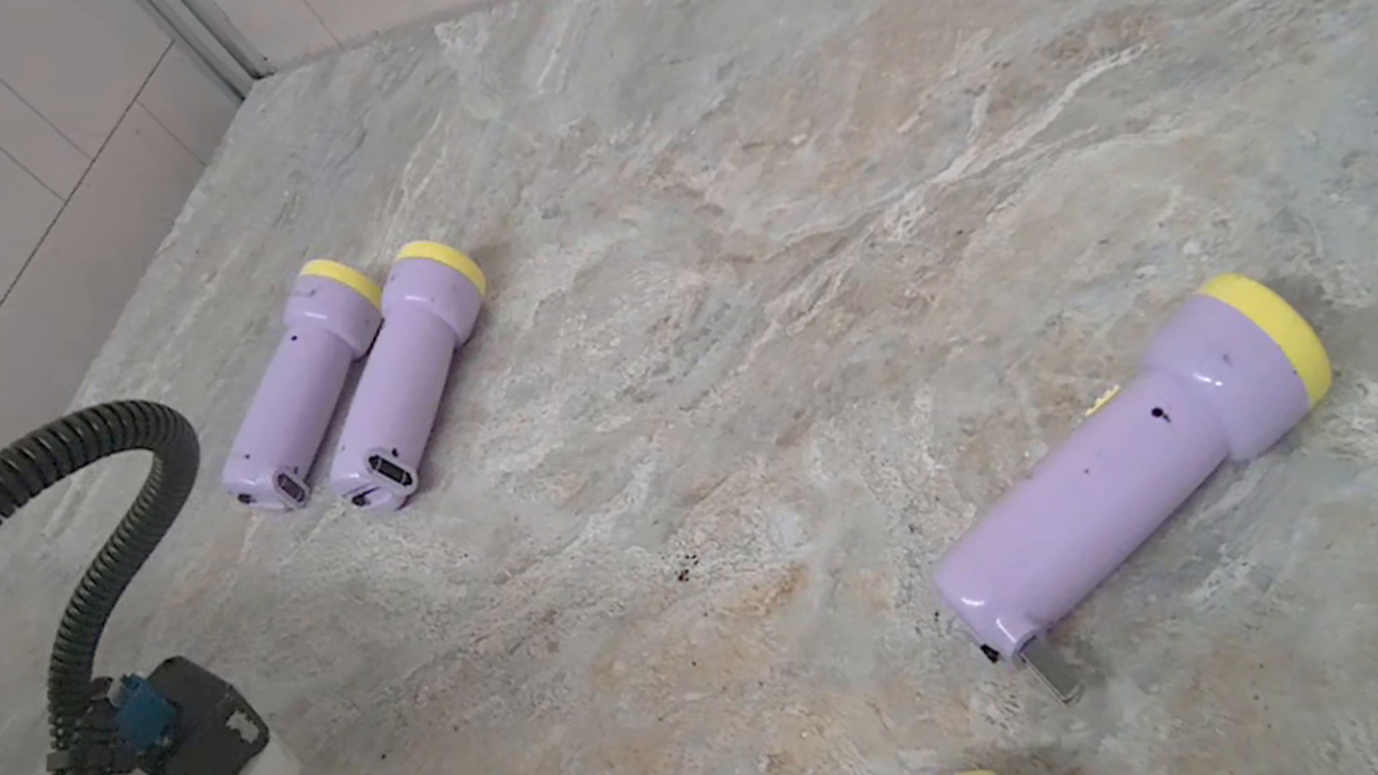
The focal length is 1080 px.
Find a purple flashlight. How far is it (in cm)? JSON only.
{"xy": [1224, 385], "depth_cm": 30.4}
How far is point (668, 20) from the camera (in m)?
0.610
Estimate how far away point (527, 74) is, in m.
0.654
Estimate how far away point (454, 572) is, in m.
0.469
